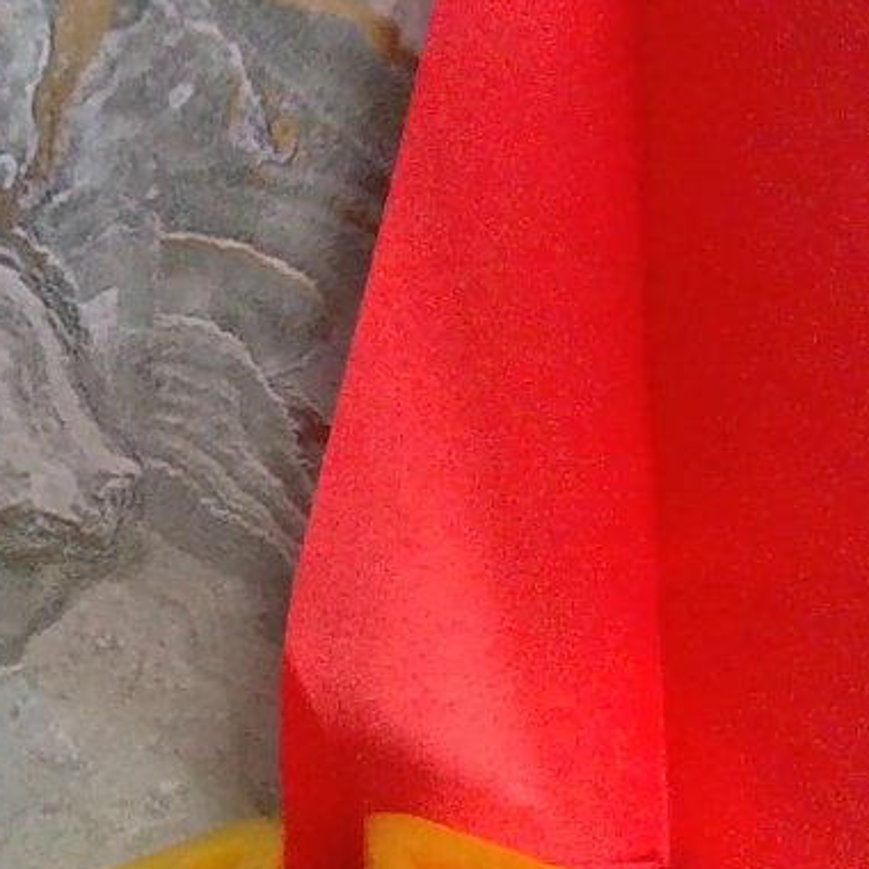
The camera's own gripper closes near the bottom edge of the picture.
The red paper sheet at (785,330) is how far from the camera? No need to be exact. Say it as you would aloud.
eight centimetres
You're trying to reach the red paper sheet at (785,330). Move left or right?
right
